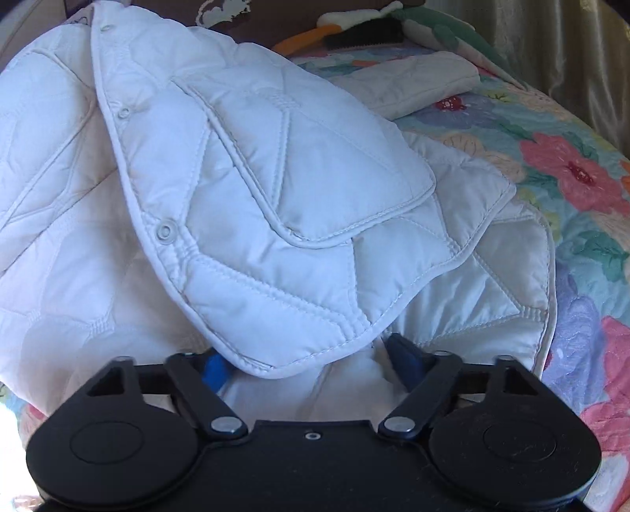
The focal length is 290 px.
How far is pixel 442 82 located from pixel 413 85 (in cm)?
5.8

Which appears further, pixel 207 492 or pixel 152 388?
pixel 152 388

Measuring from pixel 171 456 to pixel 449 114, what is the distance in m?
0.423

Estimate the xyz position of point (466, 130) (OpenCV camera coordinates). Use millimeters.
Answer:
(192, -170, 288)

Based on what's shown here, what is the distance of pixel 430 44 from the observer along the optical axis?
17.55 inches

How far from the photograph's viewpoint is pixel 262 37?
46.3cm

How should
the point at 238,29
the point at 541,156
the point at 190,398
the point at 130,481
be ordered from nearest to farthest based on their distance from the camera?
the point at 130,481 → the point at 190,398 → the point at 541,156 → the point at 238,29

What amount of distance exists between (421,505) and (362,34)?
0.745 m

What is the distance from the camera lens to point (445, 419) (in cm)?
5.1

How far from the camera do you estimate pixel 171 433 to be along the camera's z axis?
0.047 meters

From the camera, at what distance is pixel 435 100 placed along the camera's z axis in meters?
0.308

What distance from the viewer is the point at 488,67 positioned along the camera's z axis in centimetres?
37.7

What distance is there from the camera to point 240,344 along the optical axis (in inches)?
3.75

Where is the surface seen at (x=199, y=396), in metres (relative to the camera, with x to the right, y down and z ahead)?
(-0.028, 0.032, 0.064)

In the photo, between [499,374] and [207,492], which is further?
[499,374]

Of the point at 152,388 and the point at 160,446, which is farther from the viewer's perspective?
the point at 152,388

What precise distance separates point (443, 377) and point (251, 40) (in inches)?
26.20

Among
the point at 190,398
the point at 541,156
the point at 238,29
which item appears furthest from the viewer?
the point at 238,29

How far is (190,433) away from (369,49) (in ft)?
2.430

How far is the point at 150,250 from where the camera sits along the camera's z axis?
8.7 cm

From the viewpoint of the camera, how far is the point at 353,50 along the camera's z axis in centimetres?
51.9

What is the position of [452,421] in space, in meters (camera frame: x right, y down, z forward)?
(0.031, 0.033, 0.051)

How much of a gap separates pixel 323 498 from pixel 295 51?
65.9cm
